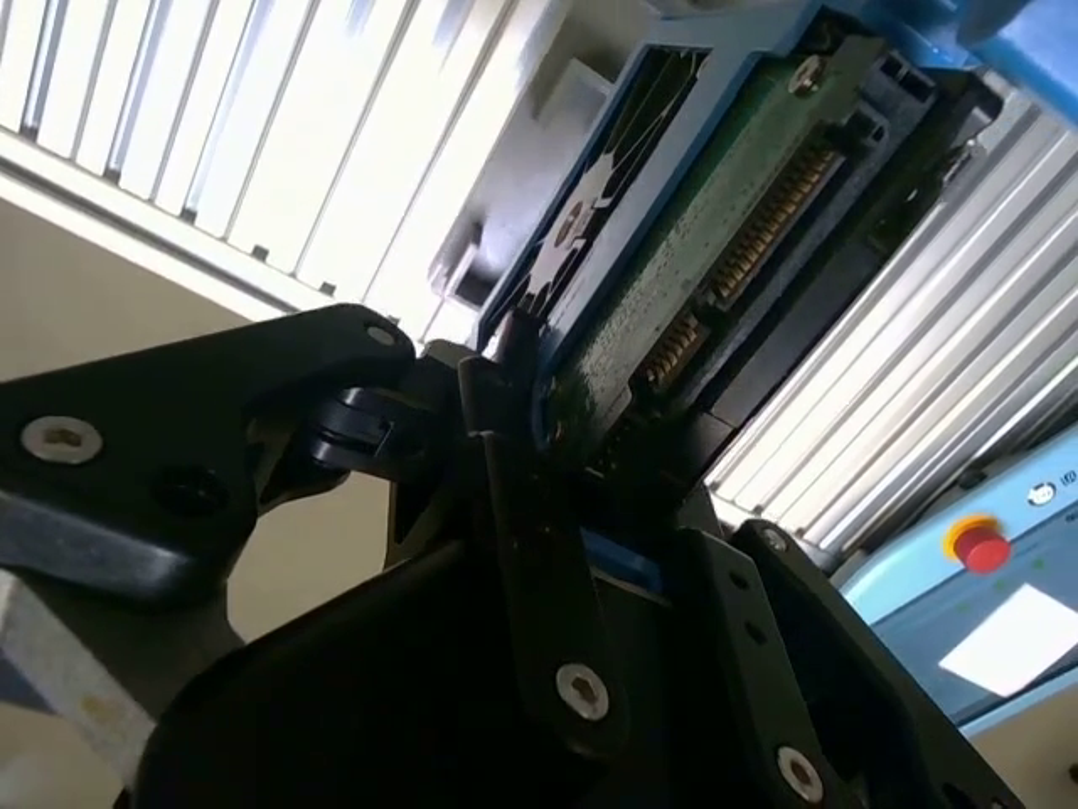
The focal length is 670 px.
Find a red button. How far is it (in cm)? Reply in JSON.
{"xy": [982, 548], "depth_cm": 40.4}
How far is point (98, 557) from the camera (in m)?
0.06
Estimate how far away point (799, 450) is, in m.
0.43
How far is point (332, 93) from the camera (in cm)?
32.9
